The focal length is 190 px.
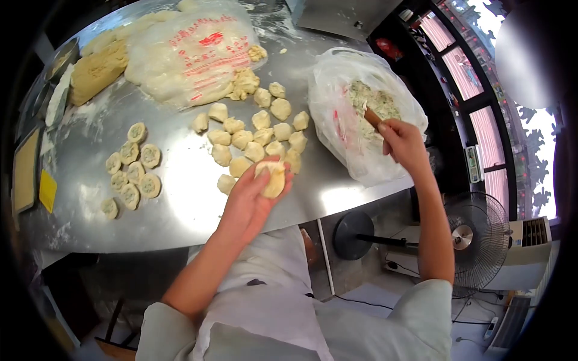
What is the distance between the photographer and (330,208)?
491 mm

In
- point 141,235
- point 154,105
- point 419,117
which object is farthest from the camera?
point 419,117

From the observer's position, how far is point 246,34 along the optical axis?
425mm

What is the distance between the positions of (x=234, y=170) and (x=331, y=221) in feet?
4.032

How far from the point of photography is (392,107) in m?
0.480

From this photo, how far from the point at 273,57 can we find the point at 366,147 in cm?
41.4

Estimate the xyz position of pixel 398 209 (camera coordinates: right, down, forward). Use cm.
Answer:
(112.8, 33.6, 159.0)

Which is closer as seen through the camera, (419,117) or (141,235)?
(141,235)

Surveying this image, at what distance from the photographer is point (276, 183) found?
0.323 meters

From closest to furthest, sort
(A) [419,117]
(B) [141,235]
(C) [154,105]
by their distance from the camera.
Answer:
(B) [141,235]
(C) [154,105]
(A) [419,117]

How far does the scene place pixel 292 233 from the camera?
53.7 centimetres

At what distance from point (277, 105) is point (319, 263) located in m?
1.268

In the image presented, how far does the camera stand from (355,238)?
1428 millimetres

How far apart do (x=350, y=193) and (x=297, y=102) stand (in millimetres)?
316

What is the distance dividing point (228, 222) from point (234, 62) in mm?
404

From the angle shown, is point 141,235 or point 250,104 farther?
point 250,104

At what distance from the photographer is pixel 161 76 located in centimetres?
35.1

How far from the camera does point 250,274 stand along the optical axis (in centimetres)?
38.8

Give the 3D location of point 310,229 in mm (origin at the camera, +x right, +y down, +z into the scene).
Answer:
(190, 406, 1353)

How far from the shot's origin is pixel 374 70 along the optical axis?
41.6 cm

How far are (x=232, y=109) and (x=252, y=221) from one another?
0.308 m

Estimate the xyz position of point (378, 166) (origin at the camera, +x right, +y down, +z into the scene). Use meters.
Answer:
(0.203, -0.020, 0.370)
